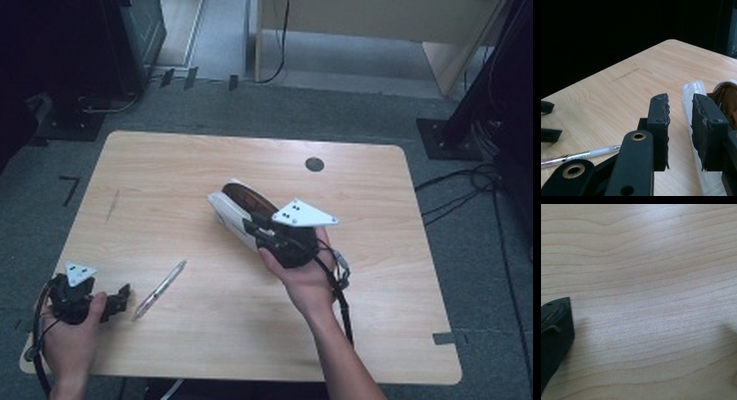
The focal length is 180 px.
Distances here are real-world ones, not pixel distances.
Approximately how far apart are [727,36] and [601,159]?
1.372 m

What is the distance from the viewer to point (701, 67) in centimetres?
44.6

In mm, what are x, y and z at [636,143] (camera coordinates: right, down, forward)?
(-1, 17, 67)

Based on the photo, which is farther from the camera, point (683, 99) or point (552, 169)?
point (552, 169)

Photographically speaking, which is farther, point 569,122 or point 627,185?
point 569,122

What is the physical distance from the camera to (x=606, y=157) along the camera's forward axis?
11.63 inches

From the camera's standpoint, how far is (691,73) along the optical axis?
42.9 cm

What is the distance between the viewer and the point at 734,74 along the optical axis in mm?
397

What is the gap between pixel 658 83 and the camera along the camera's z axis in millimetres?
422

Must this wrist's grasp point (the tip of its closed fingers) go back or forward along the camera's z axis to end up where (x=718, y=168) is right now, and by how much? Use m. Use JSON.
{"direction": "back", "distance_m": 0.034}

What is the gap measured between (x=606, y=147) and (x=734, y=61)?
381 millimetres

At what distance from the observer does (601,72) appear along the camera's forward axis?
0.511m

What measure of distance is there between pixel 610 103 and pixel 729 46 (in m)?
1.335

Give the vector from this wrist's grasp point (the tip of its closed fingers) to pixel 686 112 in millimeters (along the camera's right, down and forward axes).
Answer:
(31, 12, 96)

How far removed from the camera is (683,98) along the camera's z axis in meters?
0.229

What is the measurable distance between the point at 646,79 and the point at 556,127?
0.218 meters

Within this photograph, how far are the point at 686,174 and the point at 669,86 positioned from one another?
20.9 cm

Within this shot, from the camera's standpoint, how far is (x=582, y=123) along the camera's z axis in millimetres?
367

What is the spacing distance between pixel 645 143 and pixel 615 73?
1.428 ft

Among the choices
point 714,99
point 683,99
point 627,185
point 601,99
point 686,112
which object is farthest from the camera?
point 601,99

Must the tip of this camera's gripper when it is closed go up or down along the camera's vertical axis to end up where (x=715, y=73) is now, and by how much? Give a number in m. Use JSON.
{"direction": "up", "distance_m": 0.066}

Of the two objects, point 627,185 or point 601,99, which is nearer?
point 627,185

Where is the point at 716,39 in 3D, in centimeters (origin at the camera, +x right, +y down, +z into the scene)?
(61.5, -46.7, 134.0)

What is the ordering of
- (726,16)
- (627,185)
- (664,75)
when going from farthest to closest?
(726,16) → (664,75) → (627,185)

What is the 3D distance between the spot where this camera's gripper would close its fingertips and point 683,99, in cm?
12.2

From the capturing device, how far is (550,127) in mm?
377

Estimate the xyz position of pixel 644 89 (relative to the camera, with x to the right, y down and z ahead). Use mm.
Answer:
(14, -20, 415)
